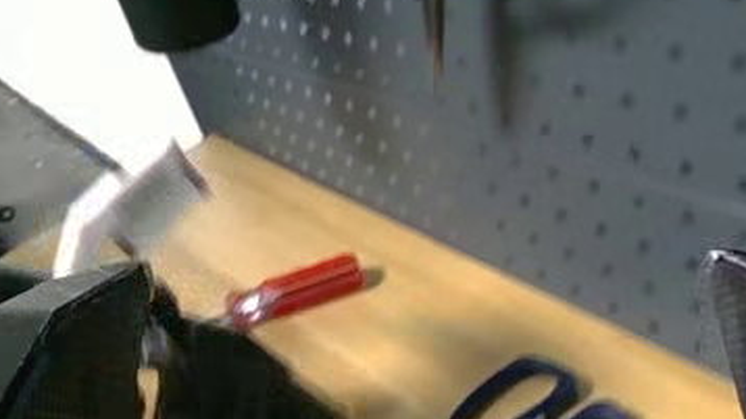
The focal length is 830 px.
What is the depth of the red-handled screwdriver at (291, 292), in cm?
51.9
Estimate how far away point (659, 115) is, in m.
0.320
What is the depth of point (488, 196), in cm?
45.4
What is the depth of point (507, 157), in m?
0.418
